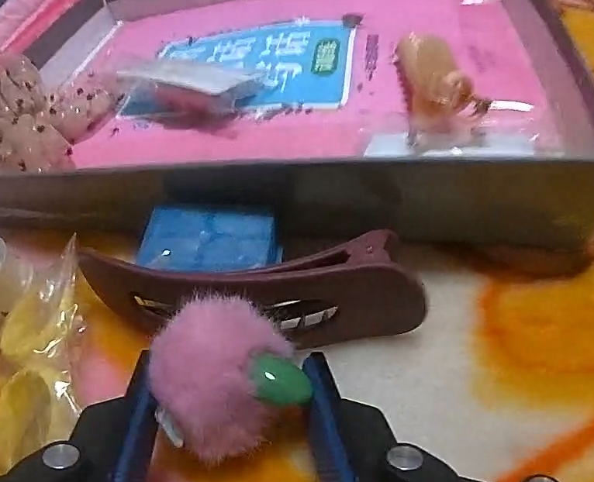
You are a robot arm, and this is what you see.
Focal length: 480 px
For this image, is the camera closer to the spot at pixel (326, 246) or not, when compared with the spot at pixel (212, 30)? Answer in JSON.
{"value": true}
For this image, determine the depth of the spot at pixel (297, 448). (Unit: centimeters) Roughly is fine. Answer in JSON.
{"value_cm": 12}
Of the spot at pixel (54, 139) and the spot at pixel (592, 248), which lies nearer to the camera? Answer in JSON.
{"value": "spot at pixel (592, 248)"}
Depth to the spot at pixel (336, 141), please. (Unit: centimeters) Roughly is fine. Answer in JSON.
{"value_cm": 19}
